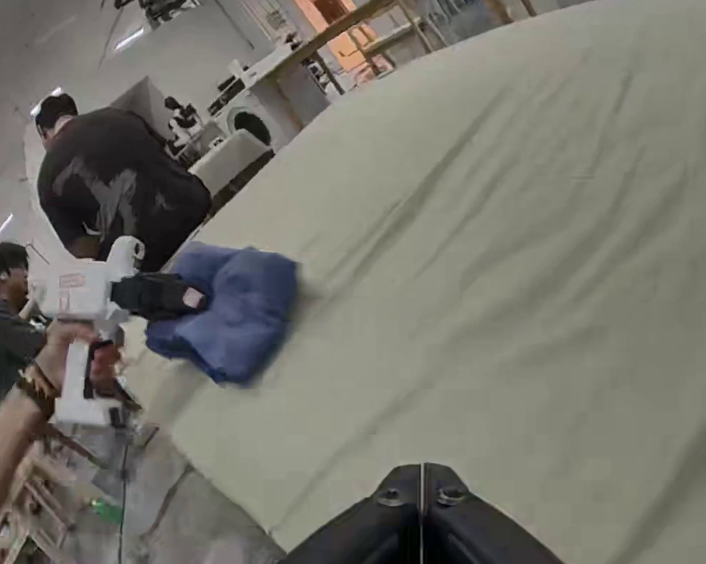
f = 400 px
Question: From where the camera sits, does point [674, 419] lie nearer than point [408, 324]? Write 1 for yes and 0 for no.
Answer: 1

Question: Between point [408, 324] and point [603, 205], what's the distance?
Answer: 6.6 inches

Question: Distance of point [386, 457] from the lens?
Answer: 8.7 inches

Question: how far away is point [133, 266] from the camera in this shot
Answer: 18.4 inches

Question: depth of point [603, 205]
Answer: 9.7 inches

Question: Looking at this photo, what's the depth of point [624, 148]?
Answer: 10.6 inches

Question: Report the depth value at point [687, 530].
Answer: 3.9 inches

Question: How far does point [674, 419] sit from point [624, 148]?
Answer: 9.4 inches

